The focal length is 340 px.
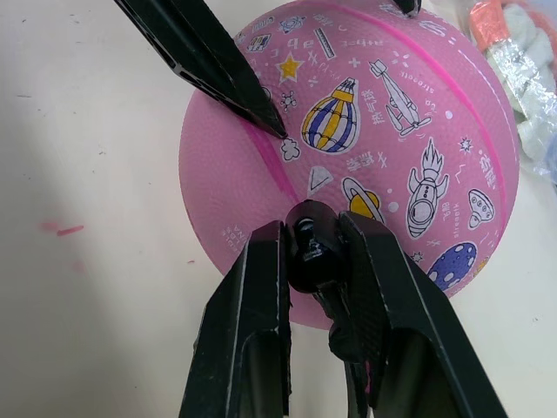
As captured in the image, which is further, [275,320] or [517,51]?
[517,51]

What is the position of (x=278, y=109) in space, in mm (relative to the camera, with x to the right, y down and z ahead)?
(1, -34, 115)

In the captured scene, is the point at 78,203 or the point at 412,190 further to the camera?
the point at 78,203

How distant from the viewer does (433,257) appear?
110mm

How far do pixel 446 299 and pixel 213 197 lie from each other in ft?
0.280

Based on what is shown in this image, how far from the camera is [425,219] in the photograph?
0.107 m

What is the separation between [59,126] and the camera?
0.739 ft

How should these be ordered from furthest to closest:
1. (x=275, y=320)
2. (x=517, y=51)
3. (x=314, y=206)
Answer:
(x=517, y=51)
(x=314, y=206)
(x=275, y=320)

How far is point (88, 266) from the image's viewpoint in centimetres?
20.4

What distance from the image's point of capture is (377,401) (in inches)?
2.70

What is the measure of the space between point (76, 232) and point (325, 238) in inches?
7.21

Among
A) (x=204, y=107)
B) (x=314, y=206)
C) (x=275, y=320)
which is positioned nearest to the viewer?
(x=275, y=320)

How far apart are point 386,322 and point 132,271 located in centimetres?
18.8

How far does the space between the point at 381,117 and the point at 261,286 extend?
6.9cm

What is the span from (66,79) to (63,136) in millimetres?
46

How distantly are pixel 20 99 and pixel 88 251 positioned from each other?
0.371 feet

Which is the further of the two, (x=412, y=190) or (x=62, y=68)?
(x=62, y=68)

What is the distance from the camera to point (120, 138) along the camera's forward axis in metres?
0.238

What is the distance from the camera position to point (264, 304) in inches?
2.55

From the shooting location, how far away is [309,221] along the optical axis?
0.296ft

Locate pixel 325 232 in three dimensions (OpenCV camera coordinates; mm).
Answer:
(12, 6, 88)

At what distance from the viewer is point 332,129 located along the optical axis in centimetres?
10.9

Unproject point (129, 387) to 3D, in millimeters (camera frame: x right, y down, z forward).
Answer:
(-84, 102, 192)
